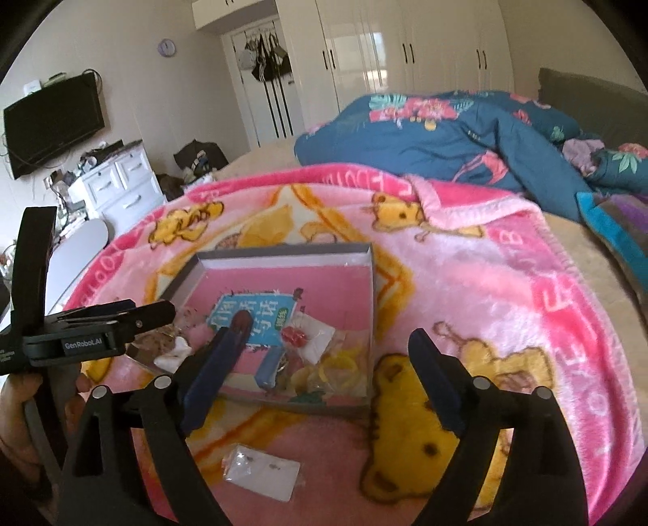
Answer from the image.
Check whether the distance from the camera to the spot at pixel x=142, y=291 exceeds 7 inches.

yes

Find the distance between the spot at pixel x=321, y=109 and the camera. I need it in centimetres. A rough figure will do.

about 224 centimetres

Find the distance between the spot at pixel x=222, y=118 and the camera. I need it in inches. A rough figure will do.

about 99 inches

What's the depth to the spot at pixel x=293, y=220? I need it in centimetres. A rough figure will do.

about 50 centimetres

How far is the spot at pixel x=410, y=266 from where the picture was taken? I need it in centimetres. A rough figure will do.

about 33 centimetres

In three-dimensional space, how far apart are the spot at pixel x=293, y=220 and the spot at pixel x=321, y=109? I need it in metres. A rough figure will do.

about 2.32 metres

